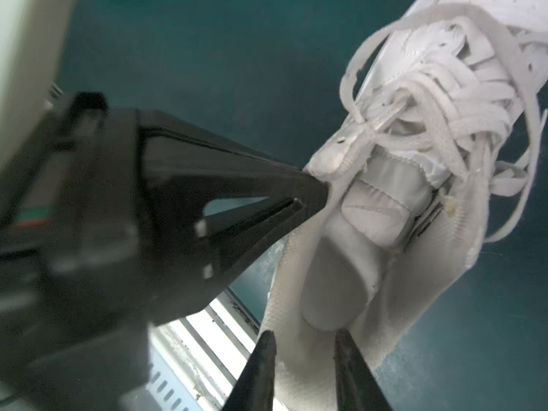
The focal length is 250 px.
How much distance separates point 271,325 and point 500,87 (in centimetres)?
14.9

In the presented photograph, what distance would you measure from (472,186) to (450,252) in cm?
2.9

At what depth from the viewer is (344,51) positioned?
0.203m

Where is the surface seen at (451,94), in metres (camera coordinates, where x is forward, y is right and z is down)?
(0.105, 0.080, -0.047)

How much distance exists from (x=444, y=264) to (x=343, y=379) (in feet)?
0.218

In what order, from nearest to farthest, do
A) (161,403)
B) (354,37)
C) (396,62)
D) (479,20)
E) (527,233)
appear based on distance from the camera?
(479,20) → (396,62) → (527,233) → (354,37) → (161,403)

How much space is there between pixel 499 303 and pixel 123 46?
41.3 centimetres

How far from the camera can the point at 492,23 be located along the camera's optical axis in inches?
4.21

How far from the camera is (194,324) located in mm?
253

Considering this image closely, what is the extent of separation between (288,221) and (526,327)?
7.99 inches

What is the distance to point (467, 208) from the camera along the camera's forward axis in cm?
10.0

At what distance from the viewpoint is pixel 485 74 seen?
10.7cm

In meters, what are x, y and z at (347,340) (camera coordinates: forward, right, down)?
(0.089, 0.028, 0.047)

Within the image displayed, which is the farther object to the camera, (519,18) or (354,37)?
(354,37)

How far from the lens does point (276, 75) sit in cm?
22.3

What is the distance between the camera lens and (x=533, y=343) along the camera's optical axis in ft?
0.533

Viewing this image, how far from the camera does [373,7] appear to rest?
0.641ft

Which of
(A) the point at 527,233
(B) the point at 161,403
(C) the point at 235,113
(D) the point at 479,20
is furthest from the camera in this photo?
(B) the point at 161,403

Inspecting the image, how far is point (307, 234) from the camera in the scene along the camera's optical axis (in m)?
0.123

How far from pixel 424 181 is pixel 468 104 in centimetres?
3.6

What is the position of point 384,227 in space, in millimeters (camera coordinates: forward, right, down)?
(126, 59, 11)

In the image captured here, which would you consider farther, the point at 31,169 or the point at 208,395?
the point at 208,395

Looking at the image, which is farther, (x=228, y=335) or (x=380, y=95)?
(x=228, y=335)
